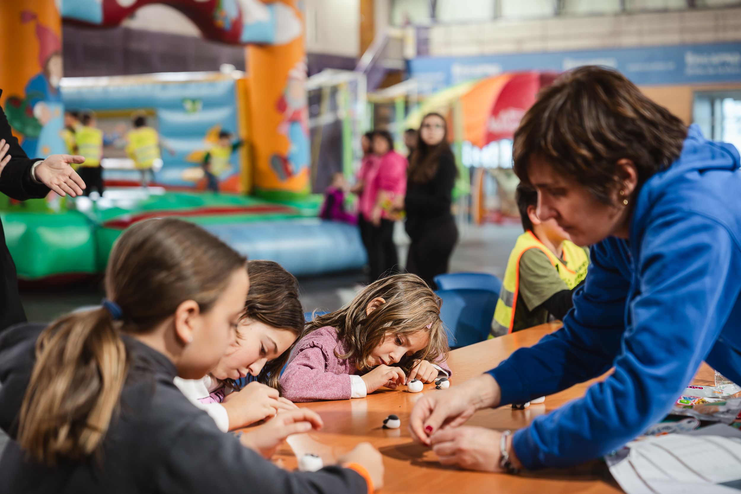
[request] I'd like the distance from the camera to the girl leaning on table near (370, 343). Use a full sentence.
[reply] The distance between the lens and the girl leaning on table near (370, 343) is 226.0 cm.
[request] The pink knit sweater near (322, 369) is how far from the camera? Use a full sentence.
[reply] The distance between the lens and the pink knit sweater near (322, 369) is 218.6 cm.
